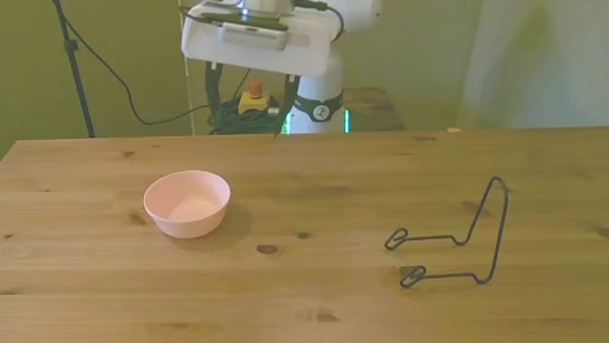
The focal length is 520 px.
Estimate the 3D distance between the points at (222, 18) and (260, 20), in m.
0.053
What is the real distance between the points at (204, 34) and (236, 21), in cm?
4.8
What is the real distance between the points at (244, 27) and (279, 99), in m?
0.108
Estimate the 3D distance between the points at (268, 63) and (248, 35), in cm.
4.4
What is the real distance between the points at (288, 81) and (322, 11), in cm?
10.0
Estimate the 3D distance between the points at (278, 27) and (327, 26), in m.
0.063
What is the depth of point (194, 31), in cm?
68.4
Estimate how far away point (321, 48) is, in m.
0.665
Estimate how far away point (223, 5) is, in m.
0.656
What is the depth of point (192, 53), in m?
0.699
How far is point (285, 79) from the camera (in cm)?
69.9
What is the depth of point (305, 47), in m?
0.668
